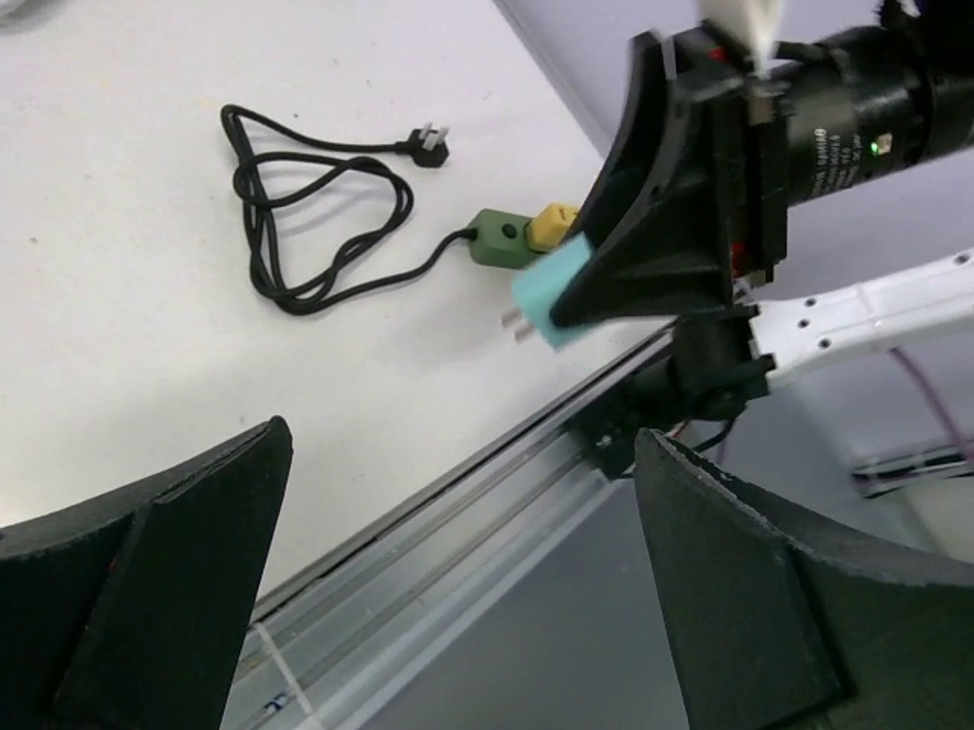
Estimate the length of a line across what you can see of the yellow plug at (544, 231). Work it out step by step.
True size ≈ 5.1 cm
Edges: (534, 250), (562, 203)
Size in the image = √((562 − 534)² + (250 − 203)²) = 55 px
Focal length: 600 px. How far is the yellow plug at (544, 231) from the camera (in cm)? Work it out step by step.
Distance from the camera = focal length × true size / size in the image = 600 × 5.1 / 55 = 55.6 cm
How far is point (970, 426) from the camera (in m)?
0.664
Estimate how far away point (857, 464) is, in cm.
75.1
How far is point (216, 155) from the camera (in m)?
0.483
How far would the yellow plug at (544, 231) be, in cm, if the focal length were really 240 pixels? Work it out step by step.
Distance from the camera = focal length × true size / size in the image = 240 × 5.1 / 55 = 22.3 cm
